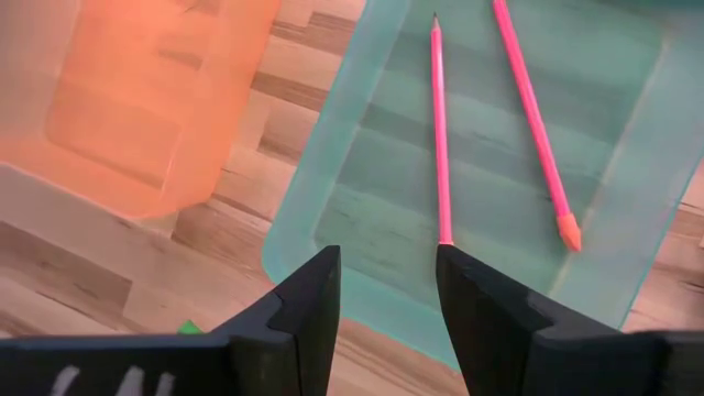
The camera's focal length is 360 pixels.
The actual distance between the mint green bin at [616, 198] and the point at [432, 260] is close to 12.9 centimetres.
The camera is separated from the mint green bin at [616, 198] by 23.7 centimetres.
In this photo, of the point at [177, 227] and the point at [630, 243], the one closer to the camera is the point at [630, 243].
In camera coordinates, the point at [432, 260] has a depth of 25.5 centimetres.
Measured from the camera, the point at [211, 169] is 26.4 centimetres away.
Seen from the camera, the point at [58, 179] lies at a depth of 30.3 centimetres.
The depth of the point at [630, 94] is 23.7 centimetres.
